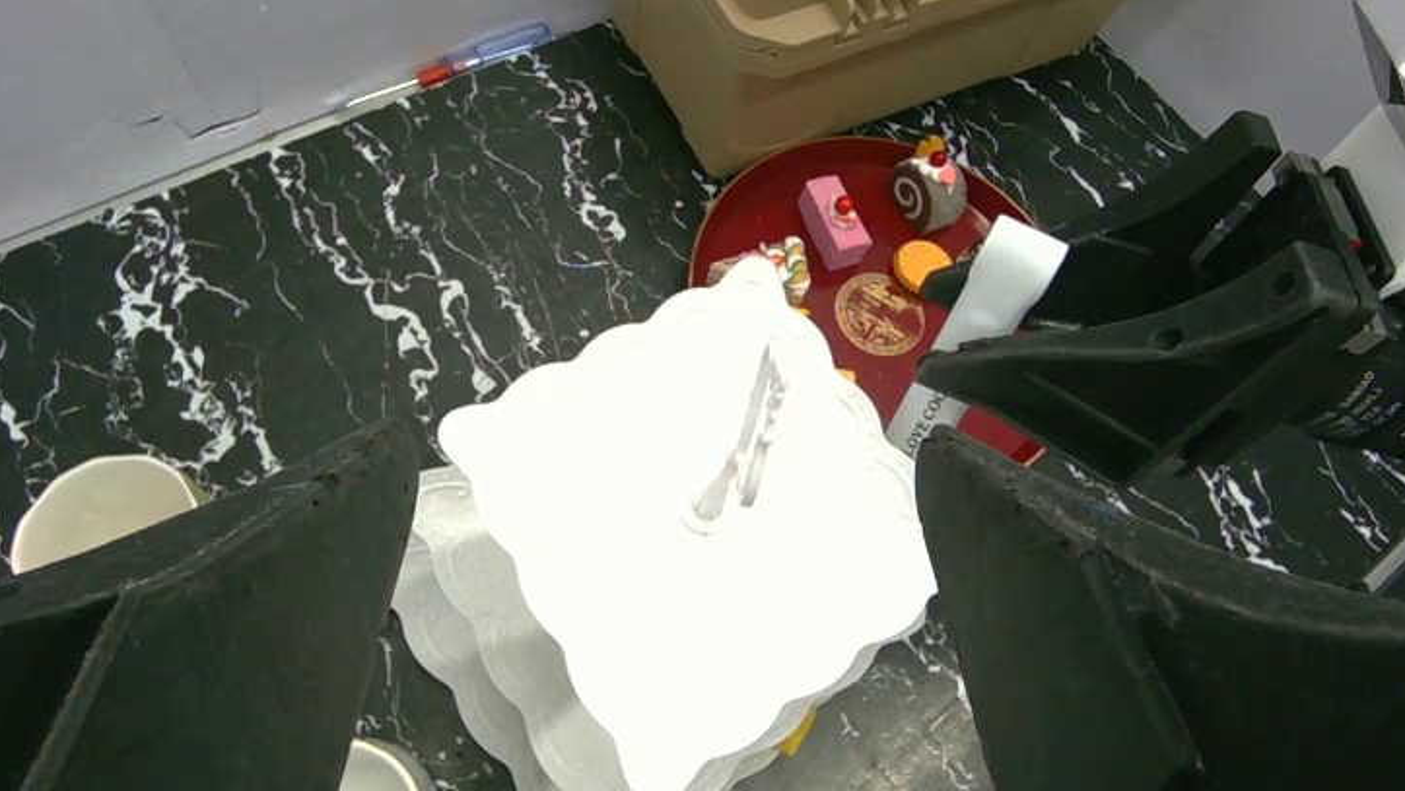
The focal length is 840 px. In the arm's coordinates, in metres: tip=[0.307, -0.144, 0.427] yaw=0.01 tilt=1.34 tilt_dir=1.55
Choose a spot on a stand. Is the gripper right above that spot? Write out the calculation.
Stand: pixel (704, 539)
Going straight down, the gripper lands at: (602, 586)
Offset right in the picture ≈ 0.036 m
Offset up in the picture ≈ 0.018 m
Picture right, in the arm's axes = (cos(yaw), sin(yaw)) = (cos(0.01), sin(0.01)) = (1.000, 0.010)
Picture up, in the arm's axes = (-sin(yaw), cos(yaw)) = (-0.010, 1.000)
Move = offset right * picture right + offset up * picture up = 0.036 * (1.000, 0.010) + 0.018 * (-0.010, 1.000) = (0.036, 0.018) m
Goal = tip + move = (0.307, -0.144) + (0.036, 0.018) = (0.343, -0.126) m
Distance to move = sqrt(0.036^2 + 0.018^2) = 0.040 m
Lined up (within 0.02 m)? 0.040 >= 0.02, so no
